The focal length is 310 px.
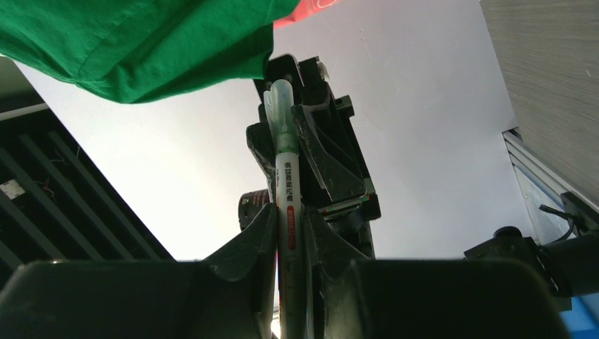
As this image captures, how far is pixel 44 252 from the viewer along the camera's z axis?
136.9 cm

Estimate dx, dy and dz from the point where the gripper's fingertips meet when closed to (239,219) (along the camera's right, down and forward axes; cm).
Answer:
(-5.5, 2.9, 16.1)

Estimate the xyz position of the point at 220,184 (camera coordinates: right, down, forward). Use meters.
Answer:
(-0.184, 0.028, 0.749)

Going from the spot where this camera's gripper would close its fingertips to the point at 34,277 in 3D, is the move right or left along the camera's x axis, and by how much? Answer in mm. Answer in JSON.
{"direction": "left", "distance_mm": 26}

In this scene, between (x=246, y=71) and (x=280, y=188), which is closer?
(x=280, y=188)

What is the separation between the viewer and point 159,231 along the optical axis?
2.793ft

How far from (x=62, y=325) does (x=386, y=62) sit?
0.629 meters

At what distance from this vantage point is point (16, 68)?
1.201 meters

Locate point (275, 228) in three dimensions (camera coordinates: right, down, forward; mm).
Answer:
(-8, 21, 115)

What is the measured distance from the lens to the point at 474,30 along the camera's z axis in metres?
0.531

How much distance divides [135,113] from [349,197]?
0.674m

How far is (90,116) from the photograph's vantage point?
723 mm

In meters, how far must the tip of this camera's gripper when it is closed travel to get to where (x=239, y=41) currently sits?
0.156

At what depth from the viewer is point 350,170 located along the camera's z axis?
7.62 inches

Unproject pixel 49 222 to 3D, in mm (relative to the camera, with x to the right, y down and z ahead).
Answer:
(-1158, 233, 1420)

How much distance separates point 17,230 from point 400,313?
1.788 m

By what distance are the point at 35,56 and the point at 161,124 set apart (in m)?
0.478

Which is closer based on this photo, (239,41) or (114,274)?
(114,274)

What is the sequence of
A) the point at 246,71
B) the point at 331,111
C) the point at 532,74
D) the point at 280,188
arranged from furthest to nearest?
1. the point at 532,74
2. the point at 246,71
3. the point at 331,111
4. the point at 280,188

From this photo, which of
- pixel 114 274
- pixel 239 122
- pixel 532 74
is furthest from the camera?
pixel 239 122

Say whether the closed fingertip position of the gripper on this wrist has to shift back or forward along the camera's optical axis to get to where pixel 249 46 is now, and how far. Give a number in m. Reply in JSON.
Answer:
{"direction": "forward", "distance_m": 0.094}

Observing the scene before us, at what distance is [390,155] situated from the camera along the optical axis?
66.5 cm

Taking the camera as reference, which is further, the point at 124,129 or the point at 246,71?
the point at 124,129

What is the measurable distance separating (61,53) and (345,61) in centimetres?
47.4

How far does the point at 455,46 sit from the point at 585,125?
29.5 cm

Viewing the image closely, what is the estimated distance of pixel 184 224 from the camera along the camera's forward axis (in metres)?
0.824

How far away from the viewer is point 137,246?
68.49 inches
